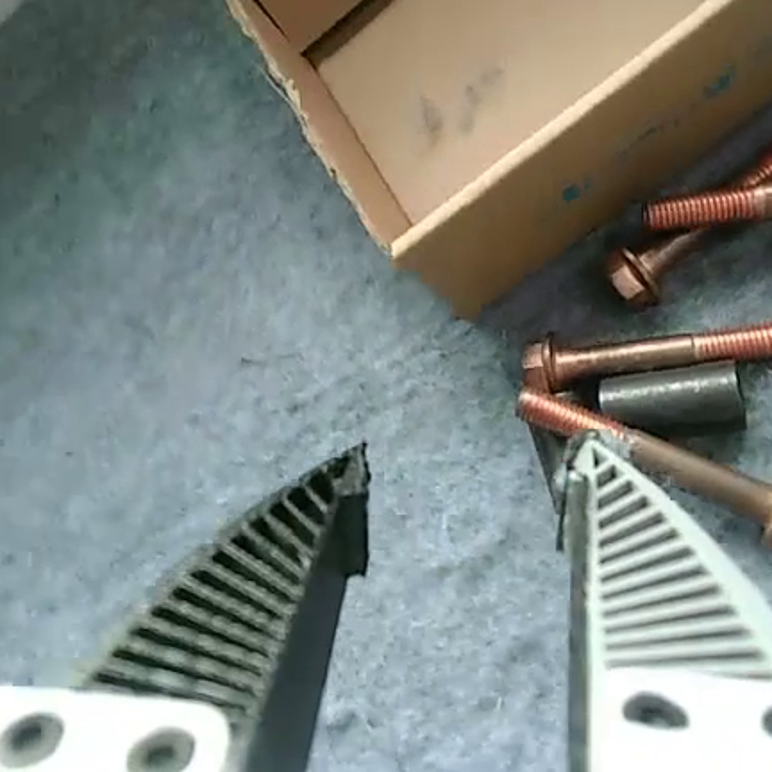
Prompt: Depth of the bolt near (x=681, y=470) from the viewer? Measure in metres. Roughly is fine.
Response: That's 0.20 metres.

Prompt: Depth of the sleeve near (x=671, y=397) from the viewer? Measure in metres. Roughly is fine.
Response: That's 0.20 metres.

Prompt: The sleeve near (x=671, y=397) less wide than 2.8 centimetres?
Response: yes

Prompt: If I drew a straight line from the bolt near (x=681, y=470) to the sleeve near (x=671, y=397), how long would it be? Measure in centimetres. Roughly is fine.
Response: I'd say 2 centimetres.

